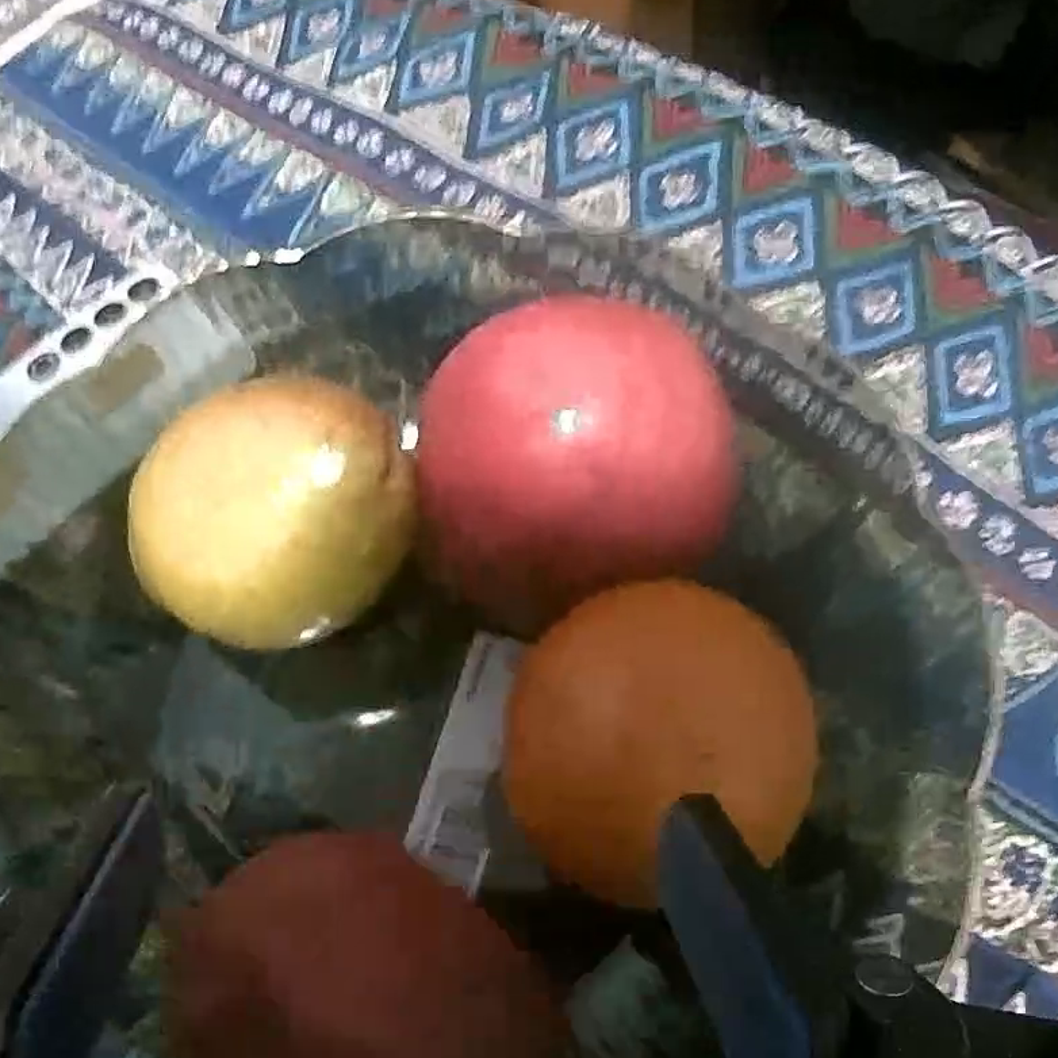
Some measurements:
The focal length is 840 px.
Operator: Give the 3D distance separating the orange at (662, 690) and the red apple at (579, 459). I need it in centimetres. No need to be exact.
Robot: 5 centimetres
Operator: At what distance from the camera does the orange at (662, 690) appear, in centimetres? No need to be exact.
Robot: 14 centimetres
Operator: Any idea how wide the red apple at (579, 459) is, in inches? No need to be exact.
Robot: 3 inches
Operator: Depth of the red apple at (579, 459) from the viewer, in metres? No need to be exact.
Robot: 0.15 metres
